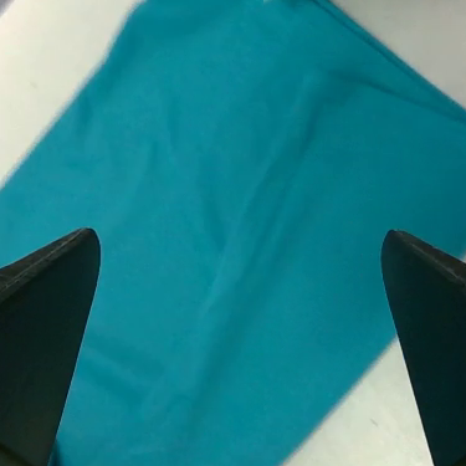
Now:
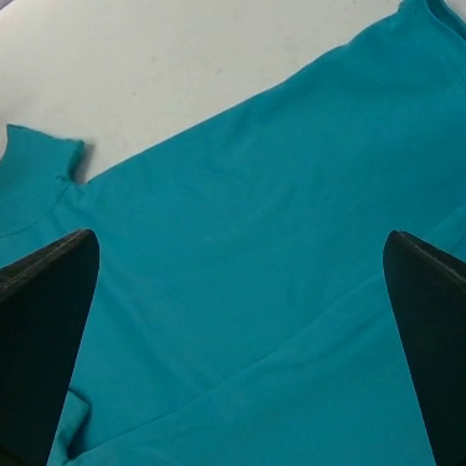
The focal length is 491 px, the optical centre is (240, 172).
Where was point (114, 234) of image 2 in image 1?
[104, 454]
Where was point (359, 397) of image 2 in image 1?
out of view
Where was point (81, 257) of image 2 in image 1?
on the gripper
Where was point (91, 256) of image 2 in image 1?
on the gripper
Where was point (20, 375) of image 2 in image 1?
on the gripper
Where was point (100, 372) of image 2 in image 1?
out of view
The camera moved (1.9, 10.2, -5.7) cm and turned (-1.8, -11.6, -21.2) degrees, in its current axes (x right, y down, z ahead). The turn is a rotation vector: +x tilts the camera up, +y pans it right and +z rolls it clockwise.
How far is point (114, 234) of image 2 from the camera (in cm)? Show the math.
Match in image 1: (104, 454)
Lens distortion: small
Without the rotation = (104, 454) rotated by (1.8, 11.6, 21.2) degrees = (123, 374)
Disparity in y = 374 - 234 = 140 px
Pixels from centre = 374 - 172 = 202 px
Depth = (focal length * move down - pixels from centre * move ahead) / disparity = (491 * 10.2 - 202 * (-5.7)) / 140 = (5008.2 - (-1151.4)) / 140 = 6159.6 / 140 = 44.0 cm
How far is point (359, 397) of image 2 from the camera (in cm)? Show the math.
Match in image 1: out of view, so can't triangulate
Depth ~ 29.8 cm
